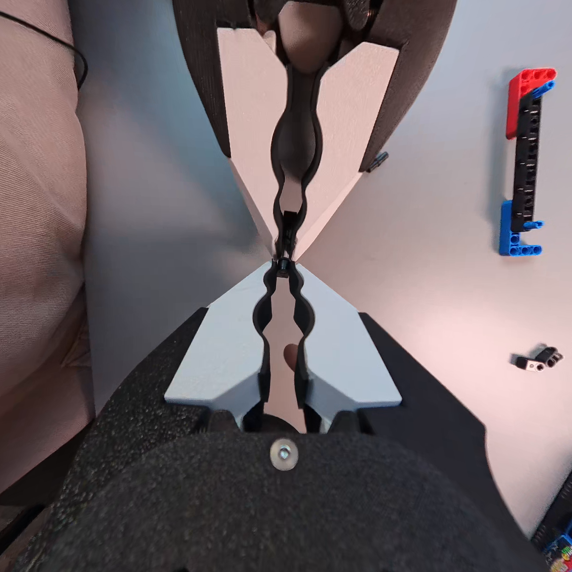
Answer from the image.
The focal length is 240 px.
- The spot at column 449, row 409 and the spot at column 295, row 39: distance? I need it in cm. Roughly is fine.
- Estimated: 15 cm.
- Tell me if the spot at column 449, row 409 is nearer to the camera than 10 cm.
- yes
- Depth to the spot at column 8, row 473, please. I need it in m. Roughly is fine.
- Somewhere near 0.16 m.
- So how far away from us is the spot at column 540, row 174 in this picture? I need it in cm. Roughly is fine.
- 17 cm.
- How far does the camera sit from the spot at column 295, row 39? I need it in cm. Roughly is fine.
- Roughly 10 cm from the viewpoint.
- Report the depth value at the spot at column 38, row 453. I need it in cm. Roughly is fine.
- 17 cm from the camera.
